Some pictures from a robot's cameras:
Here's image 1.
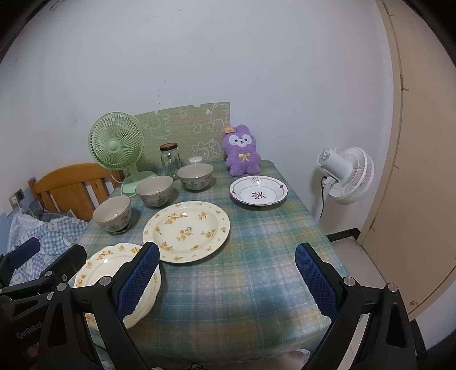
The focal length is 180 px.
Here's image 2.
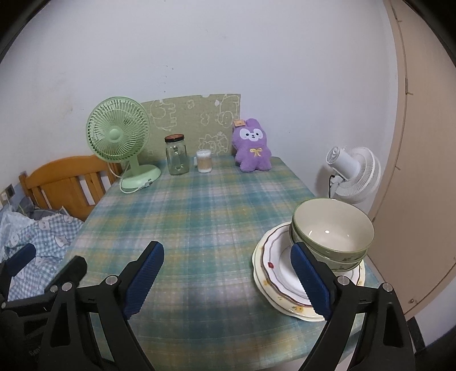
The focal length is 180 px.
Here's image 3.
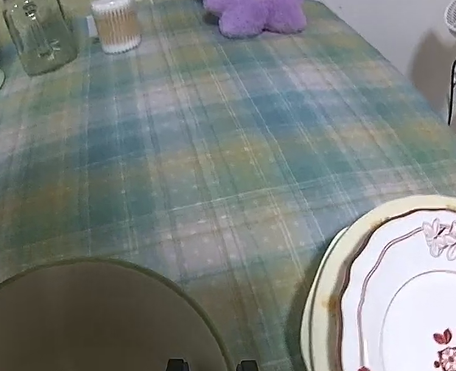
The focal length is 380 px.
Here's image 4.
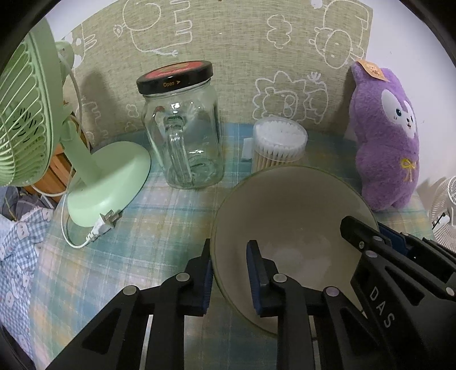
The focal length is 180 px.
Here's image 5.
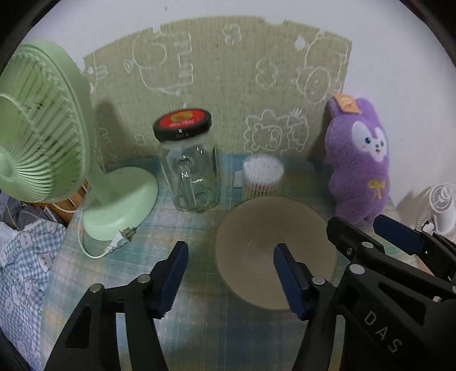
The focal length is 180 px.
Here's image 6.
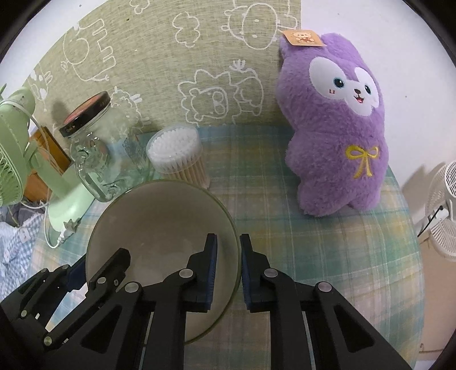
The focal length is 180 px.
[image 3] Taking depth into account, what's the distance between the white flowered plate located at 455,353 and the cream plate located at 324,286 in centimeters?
~9.2 centimetres
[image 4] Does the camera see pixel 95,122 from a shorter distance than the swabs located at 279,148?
Nope
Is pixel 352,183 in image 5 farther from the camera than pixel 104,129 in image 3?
Nope
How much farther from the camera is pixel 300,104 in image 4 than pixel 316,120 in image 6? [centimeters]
10.2 centimetres
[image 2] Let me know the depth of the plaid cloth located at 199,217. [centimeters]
~42.4 centimetres
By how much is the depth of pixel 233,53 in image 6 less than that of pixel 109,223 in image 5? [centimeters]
6.0 centimetres
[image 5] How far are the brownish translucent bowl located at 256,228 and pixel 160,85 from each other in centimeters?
~27.6 centimetres
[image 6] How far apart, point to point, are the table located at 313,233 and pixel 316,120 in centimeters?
~11.4 centimetres
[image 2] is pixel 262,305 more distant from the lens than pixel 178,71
Nope
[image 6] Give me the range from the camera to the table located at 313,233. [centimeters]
~16.6 centimetres
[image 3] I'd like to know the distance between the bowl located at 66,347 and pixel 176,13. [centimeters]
~51.9 centimetres
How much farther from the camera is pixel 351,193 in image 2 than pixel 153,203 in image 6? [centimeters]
48.7 centimetres
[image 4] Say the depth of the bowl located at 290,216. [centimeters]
~14.9 centimetres
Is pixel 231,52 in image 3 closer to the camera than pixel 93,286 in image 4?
Nope
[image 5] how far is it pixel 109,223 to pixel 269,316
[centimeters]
~26.6 centimetres
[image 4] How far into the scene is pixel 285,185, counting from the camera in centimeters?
~13.8 centimetres
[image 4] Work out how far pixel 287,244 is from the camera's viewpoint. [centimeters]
~14.9 centimetres
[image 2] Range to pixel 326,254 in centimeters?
~15.9 centimetres
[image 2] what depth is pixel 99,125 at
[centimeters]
~38.9 centimetres
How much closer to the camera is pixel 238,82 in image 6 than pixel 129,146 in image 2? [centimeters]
24.9 centimetres
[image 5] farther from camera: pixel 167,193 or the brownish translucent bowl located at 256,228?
Pixel 167,193
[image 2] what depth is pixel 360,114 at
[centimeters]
~67.9 centimetres
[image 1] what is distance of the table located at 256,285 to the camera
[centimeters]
~28.6 centimetres
